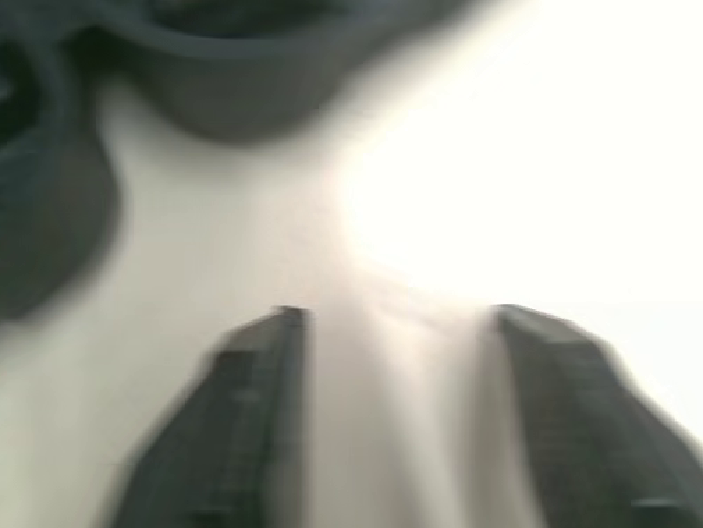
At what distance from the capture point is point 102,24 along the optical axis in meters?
0.096

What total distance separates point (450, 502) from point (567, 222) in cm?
6.4

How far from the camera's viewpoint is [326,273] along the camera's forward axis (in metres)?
0.113

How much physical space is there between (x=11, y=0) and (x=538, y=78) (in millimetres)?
110

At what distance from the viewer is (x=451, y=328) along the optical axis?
0.108 m

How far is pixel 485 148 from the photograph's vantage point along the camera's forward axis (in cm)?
12.3

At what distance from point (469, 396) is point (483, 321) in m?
0.015

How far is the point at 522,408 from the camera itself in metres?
0.087

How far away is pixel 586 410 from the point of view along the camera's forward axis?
6.7 cm

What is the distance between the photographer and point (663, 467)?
0.200ft

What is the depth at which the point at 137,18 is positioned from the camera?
0.096 meters

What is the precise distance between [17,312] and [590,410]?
9.2cm

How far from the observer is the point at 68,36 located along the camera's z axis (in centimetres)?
9.7

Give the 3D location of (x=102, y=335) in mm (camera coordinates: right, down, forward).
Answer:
(-47, 13, 105)

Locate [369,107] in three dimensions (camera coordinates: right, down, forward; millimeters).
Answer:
(4, -36, 124)

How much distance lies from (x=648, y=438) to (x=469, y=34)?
0.336ft

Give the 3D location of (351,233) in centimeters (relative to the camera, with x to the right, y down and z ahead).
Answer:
(0.0, -0.7, 11.6)

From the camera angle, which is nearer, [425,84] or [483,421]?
[483,421]

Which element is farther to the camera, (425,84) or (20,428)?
(425,84)
